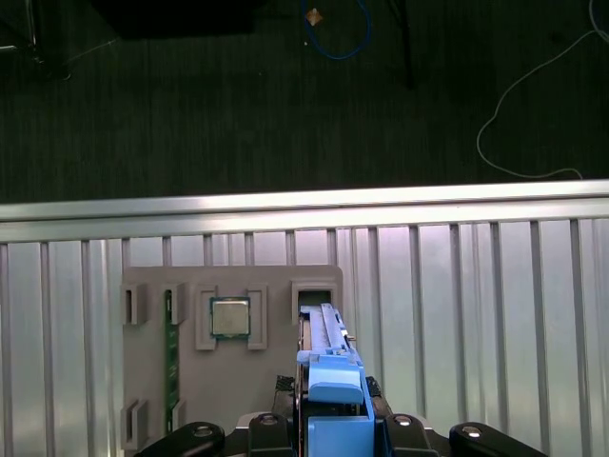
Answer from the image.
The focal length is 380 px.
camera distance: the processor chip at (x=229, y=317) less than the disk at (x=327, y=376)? No
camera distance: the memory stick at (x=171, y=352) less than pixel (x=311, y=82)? Yes
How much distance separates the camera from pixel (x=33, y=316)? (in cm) 35.7
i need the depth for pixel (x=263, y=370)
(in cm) 34.8
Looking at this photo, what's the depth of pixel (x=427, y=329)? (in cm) 36.1
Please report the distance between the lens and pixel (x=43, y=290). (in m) 0.357
